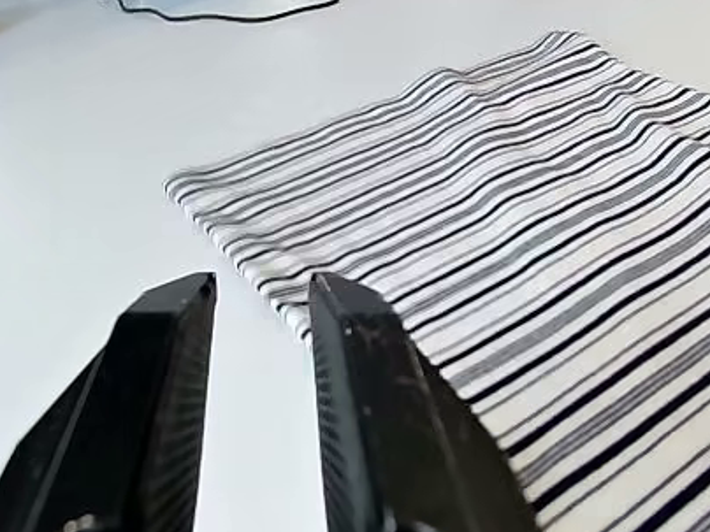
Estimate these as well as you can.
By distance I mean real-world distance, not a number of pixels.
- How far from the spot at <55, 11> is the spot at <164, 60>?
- 25 cm
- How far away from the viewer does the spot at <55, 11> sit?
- 58 cm
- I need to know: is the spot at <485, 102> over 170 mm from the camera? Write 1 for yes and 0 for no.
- 1
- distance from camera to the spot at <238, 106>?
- 38 cm
